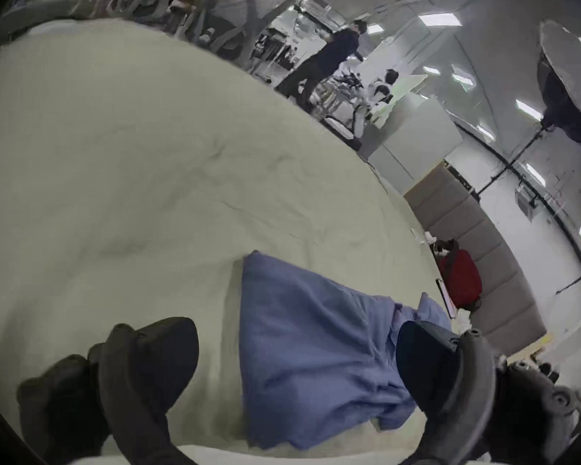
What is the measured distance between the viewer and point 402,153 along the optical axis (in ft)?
9.289

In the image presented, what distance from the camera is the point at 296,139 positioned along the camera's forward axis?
48.5 centimetres

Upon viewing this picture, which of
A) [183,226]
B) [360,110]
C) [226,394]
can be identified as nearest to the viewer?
[226,394]

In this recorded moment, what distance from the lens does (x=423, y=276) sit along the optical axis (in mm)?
535

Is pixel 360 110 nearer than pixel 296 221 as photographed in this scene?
No

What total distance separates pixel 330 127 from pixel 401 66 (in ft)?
13.075

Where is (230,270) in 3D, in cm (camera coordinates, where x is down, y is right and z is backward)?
(3.2, -5.0, -16.6)

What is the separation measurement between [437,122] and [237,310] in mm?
3658

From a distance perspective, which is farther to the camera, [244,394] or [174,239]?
[174,239]

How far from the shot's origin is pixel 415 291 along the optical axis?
42.0 cm

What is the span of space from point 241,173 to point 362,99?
2.920 metres

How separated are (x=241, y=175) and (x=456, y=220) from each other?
109.6 cm

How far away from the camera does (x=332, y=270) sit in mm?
257

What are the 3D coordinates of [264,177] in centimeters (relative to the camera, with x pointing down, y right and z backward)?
(-7.9, -3.7, -28.8)

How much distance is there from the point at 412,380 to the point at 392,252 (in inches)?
17.10

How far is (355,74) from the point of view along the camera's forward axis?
2.143m

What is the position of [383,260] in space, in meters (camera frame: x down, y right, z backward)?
(0.057, 0.187, -0.389)

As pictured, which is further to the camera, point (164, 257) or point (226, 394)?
point (164, 257)

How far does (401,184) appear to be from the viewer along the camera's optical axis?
10.509 feet

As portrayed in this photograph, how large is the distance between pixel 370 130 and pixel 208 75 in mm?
3577

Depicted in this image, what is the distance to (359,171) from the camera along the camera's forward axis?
2.416ft

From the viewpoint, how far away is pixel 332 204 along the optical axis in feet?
1.244

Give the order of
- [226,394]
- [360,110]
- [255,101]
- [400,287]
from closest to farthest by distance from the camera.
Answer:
[226,394] < [400,287] < [255,101] < [360,110]
